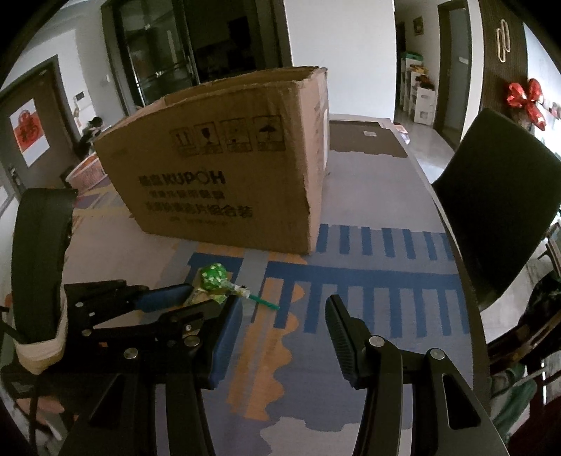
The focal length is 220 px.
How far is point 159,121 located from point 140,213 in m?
0.145

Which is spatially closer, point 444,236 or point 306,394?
point 306,394

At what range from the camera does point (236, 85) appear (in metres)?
0.212

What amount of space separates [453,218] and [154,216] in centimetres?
69.9

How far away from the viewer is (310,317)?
166 millimetres

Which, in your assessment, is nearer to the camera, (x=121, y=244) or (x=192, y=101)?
(x=192, y=101)

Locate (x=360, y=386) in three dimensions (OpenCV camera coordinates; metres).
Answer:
(0.029, 0.054, 0.064)

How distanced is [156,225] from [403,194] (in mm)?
319

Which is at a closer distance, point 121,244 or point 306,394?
point 306,394

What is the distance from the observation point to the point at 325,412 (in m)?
0.114

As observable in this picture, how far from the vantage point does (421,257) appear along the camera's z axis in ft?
0.609

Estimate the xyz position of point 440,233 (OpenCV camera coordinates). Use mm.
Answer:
(180, -9, 201)

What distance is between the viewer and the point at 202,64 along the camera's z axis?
1.151 meters

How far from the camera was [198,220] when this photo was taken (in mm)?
203

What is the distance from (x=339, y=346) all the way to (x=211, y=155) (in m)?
0.140

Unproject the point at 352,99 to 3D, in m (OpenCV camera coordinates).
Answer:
(0.409, -0.847, 1.040)

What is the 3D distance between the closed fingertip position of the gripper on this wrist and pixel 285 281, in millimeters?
61

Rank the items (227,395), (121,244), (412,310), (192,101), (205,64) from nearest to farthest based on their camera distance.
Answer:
1. (192,101)
2. (227,395)
3. (412,310)
4. (121,244)
5. (205,64)

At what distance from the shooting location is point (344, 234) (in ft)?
0.721

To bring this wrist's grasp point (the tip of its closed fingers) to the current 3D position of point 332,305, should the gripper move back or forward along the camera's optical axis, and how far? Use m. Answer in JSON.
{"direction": "back", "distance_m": 0.024}

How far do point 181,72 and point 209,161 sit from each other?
5.772ft

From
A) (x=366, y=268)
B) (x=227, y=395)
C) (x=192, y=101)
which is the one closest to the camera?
(x=192, y=101)

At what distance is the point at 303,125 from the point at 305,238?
0.316 feet

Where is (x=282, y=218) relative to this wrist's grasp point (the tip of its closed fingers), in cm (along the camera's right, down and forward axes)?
(-0.2, -5.5, 4.2)

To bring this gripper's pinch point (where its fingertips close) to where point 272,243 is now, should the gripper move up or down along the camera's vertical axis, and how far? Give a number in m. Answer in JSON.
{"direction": "up", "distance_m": 0.035}

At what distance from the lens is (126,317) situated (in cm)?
17.7

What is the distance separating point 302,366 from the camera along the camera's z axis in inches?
5.51
